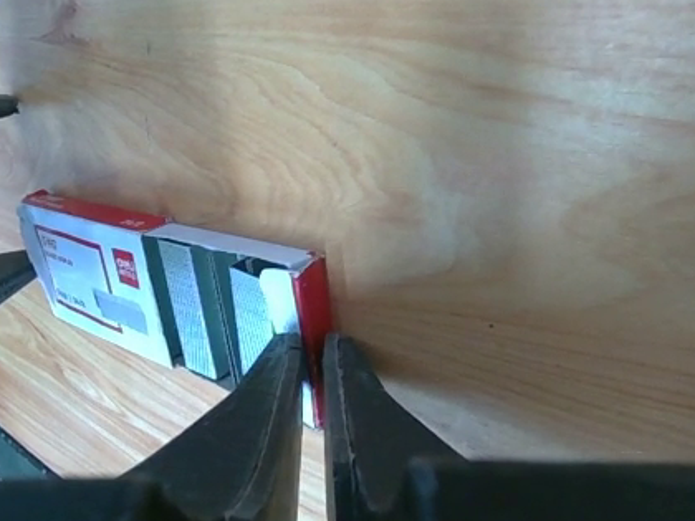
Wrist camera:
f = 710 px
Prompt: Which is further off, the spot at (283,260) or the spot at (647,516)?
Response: The spot at (283,260).

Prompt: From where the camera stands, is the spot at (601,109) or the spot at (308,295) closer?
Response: The spot at (601,109).

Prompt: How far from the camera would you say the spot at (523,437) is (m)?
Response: 0.127 m.

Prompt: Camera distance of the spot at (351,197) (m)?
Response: 0.134 m.

